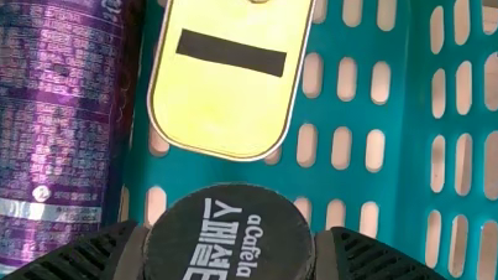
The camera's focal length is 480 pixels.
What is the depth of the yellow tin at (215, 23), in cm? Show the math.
Real size ≈ 5.3 cm
Opposite edges: (165, 13), (305, 43)
Apparent size = √((305 − 165)² + (43 − 13)²) = 143 px
Depth = focal length × real size ÷ apparent size = 480 × 5.3 ÷ 143 = 17.8 cm
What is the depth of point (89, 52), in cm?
16.8
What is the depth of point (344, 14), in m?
0.234
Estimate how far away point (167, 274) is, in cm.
10.5
